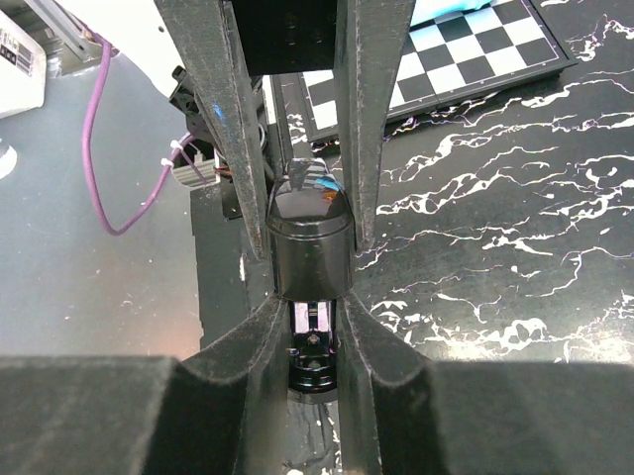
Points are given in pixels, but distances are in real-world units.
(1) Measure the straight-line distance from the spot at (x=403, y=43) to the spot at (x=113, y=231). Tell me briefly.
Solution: It's about 486 millimetres.
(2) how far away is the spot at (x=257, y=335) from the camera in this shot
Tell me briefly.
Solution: I'd say 92 millimetres.
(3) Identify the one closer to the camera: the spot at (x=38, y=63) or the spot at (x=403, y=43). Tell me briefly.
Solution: The spot at (x=403, y=43) is in front.
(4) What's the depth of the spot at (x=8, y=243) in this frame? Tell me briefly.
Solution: 531 millimetres, roughly.
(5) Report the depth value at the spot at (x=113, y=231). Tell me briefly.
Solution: It's about 495 millimetres away.
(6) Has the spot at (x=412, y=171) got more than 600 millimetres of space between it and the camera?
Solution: No.
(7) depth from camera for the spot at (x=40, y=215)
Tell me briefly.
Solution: 539 millimetres, roughly.
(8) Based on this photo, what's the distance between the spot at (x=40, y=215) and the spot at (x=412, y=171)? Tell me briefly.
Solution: About 508 millimetres.
